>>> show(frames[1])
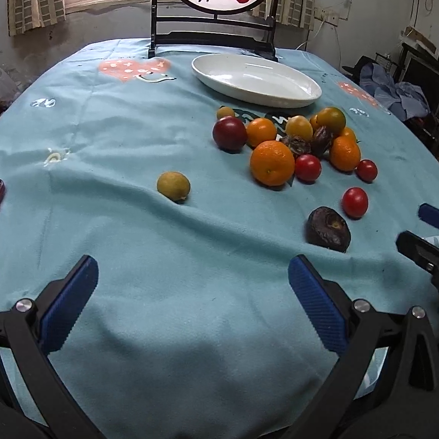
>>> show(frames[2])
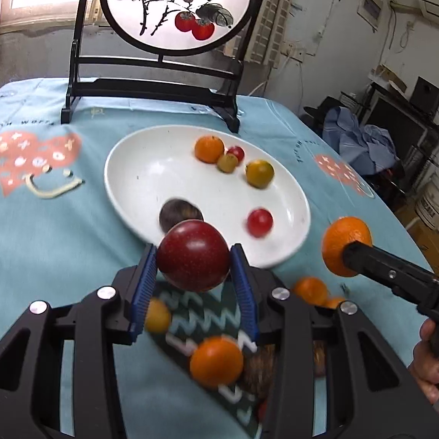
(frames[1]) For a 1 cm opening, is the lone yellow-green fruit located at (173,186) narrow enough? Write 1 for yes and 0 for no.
0
